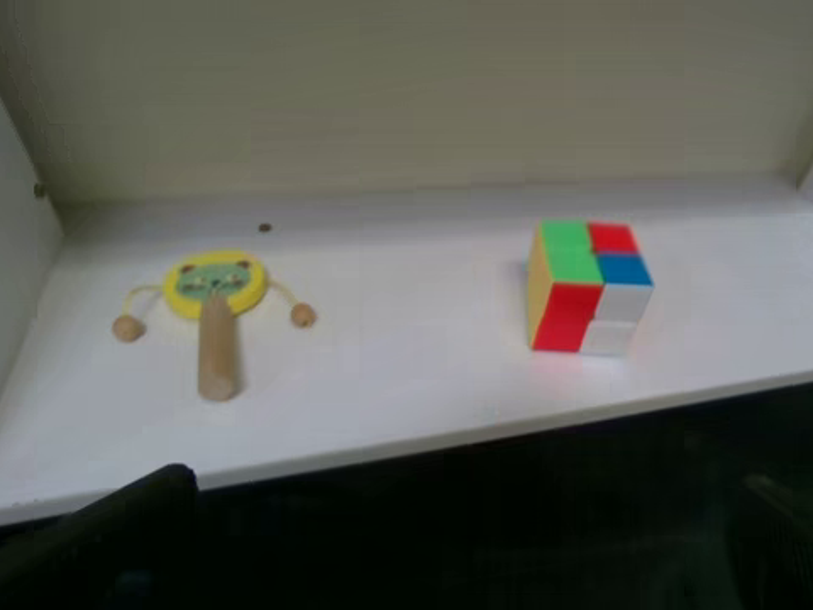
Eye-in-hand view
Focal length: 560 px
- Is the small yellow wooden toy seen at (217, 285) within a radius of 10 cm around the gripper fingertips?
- no
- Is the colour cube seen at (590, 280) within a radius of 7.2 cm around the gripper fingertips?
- no
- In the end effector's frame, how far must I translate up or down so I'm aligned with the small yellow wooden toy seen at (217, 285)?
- down: 5.2 cm
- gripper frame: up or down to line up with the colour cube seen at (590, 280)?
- down
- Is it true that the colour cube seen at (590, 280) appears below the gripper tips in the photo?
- no
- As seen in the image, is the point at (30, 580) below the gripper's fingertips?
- yes
